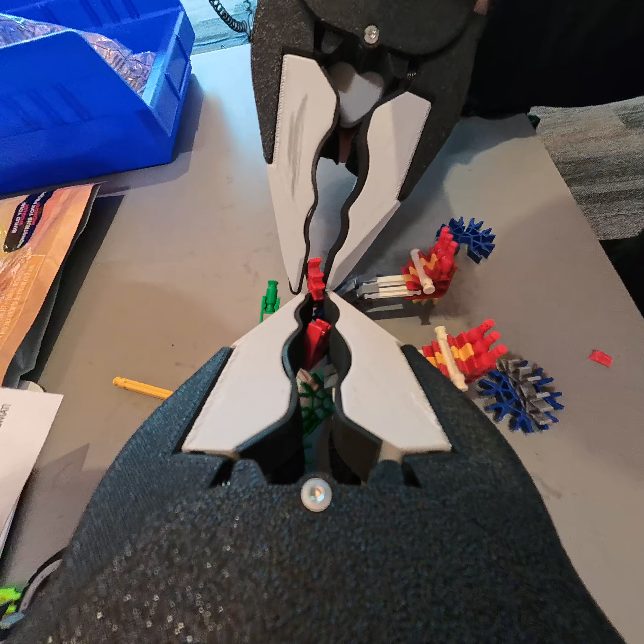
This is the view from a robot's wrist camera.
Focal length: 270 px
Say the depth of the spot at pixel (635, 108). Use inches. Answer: 47.7
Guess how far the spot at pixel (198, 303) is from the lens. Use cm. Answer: 20.2
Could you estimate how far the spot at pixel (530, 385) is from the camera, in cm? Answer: 13.7
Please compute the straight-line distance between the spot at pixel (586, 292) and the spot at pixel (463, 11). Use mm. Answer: 162
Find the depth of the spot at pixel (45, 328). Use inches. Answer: 7.9
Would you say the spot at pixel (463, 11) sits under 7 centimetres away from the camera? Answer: No
